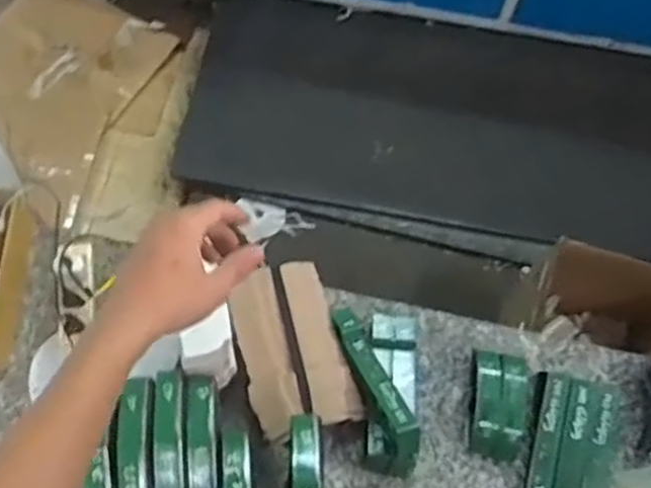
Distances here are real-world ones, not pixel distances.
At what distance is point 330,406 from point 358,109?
1565 mm

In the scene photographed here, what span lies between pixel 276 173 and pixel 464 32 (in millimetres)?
750

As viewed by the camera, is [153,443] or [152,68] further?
[152,68]

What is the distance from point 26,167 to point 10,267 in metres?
1.000

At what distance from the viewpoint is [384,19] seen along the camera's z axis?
2.288m

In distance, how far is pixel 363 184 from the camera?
2.475m

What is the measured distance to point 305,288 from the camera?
109.1 cm

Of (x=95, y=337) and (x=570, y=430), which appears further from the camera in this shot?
(x=570, y=430)

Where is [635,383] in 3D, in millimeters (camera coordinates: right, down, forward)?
(448, 203, 1119)

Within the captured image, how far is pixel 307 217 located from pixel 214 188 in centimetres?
27.5

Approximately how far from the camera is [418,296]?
6.447 feet

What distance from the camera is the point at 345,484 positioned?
1024mm

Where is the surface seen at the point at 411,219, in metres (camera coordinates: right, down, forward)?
(0.224, -0.066, 1.976)

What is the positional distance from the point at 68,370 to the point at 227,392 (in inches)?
24.58

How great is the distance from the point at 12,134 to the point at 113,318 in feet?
5.631

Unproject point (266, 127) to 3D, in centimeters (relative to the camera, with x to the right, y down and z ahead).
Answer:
(-20.2, -39.6, 247.5)

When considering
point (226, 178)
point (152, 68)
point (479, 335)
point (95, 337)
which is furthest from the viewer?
point (226, 178)

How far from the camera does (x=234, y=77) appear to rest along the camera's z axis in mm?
2423

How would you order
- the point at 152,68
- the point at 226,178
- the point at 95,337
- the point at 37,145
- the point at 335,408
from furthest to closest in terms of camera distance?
the point at 226,178, the point at 152,68, the point at 37,145, the point at 335,408, the point at 95,337

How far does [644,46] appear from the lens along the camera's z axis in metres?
2.226

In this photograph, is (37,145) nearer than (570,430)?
No

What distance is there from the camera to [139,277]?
0.518 meters

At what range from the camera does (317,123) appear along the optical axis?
8.082ft
